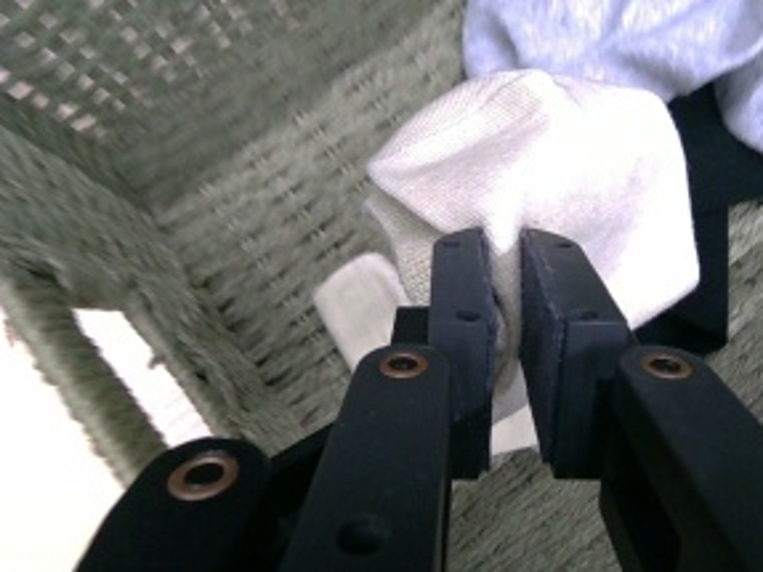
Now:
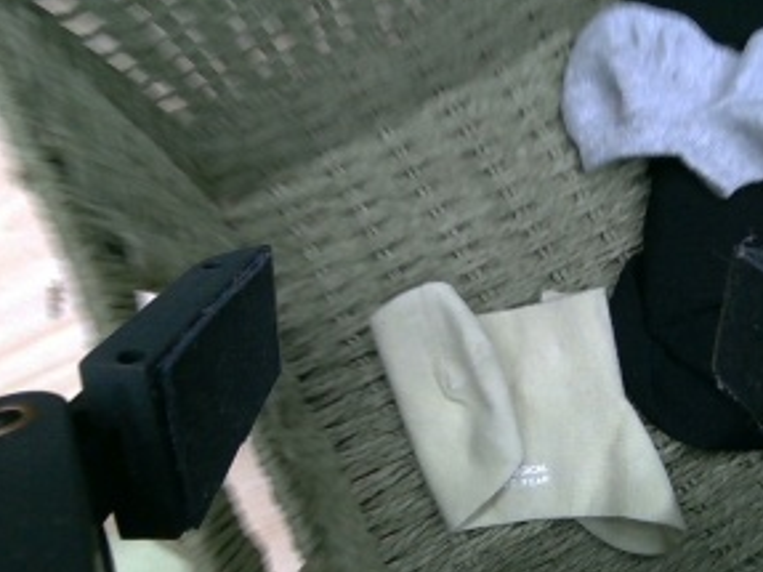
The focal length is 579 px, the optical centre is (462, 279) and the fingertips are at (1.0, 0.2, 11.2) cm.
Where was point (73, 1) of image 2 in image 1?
out of view
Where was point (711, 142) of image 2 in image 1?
[604, 80]
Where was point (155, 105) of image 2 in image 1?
[66, 126]
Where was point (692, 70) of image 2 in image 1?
[581, 12]
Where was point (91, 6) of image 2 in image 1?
out of view
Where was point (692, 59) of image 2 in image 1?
[580, 1]
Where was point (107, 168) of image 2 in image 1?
[21, 200]
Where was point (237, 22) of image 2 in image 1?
[128, 32]
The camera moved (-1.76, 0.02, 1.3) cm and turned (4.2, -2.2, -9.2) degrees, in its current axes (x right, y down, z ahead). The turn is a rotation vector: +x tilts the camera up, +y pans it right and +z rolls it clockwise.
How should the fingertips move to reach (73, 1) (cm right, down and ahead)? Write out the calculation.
In image 1: out of view, so can't triangulate
Depth ≈ 16.2 cm
Right of the camera ≈ -11.0 cm
Down from the camera ≈ -7.9 cm
Offset = (right, down, depth) − fingertips = (-11.0, -7.9, 16.2) − (1.0, 0.2, 11.2) = (-12.0, -8.1, 5.0) cm
Between the fingers? no
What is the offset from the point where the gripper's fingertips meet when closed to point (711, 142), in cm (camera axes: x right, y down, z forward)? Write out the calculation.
In image 1: (604, 80)
Lens distortion: small
With the camera's turn undone = (604, 80) rotated by (-4.2, 2.2, 9.2) degrees = (651, 151)
Parallax in x = 651 − 711 = -60 px
Pixels from centre = 651 − 462 = 189 px
Depth = (focal length × move right − pixels from centre × move ahead) ÷ parallax = (579 × (-1.76) − 189 × 1.3) ÷ (-60) = (-1019.04 − 245.7) ÷ (-60) = -1264.74 ÷ (-60) = 21.1 cm
Right of the camera = (x − centre x) × depth ÷ focal length = (711 − 462) × 21.1 ÷ 579 = 9.1 cm
Down from the camera = (y − centre y) × depth ÷ focal length = (142 − 279) × 21.1 ÷ 579 = -5.0 cm
Offset = (right, down, depth) − fingertips = (9.1, -5.0, 21.1) − (1.0, 0.2, 11.2) = (8.1, -5.2, 9.9) cm
Between the fingers? no
